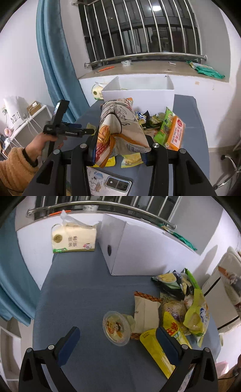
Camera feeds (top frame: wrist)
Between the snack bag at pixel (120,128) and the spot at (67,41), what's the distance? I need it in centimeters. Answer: About 91.8cm, straight-line.
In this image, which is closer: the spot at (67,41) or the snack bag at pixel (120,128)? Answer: Should be the snack bag at pixel (120,128).
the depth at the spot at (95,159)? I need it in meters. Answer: It's 0.065m away.
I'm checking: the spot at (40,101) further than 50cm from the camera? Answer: yep
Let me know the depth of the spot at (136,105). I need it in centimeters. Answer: About 35.3cm from the camera.
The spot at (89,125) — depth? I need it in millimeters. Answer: It's roughly 348mm from the lens.
